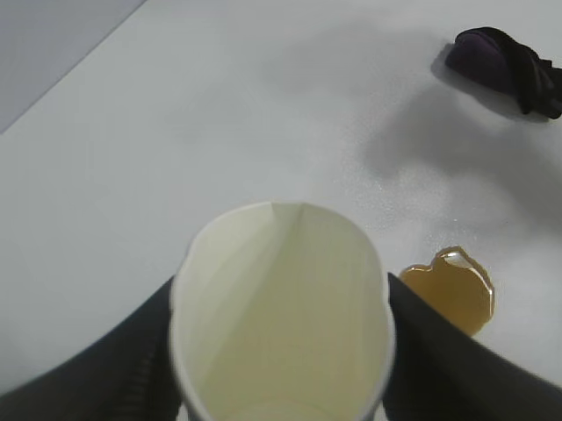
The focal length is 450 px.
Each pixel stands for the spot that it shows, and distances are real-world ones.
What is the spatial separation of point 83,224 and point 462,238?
0.847 ft

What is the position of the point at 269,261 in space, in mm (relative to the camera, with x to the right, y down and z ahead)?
(-6, 21, 151)

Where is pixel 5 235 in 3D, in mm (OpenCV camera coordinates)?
(-157, 21, 255)

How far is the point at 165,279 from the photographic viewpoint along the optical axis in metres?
0.272

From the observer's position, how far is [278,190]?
1.002 feet

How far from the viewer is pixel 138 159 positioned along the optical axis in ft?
0.933

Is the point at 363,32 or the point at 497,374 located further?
the point at 363,32

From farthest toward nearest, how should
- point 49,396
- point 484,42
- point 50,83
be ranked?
point 484,42, point 50,83, point 49,396

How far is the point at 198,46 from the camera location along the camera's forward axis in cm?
31.4

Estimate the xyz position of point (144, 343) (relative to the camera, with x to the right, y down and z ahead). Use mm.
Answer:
(-26, 27, 85)

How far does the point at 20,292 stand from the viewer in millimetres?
251

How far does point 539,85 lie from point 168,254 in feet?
0.993

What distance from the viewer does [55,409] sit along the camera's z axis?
63mm

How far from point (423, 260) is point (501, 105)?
0.502 feet

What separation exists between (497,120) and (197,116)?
24.1cm

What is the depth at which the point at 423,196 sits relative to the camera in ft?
1.100

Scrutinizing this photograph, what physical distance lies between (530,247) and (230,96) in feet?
0.828

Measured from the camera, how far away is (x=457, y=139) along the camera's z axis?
35.5cm

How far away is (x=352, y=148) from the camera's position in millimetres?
329

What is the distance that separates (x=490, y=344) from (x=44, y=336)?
288mm

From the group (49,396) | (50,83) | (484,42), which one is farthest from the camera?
(484,42)

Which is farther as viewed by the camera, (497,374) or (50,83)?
(50,83)

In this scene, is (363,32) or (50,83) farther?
(363,32)
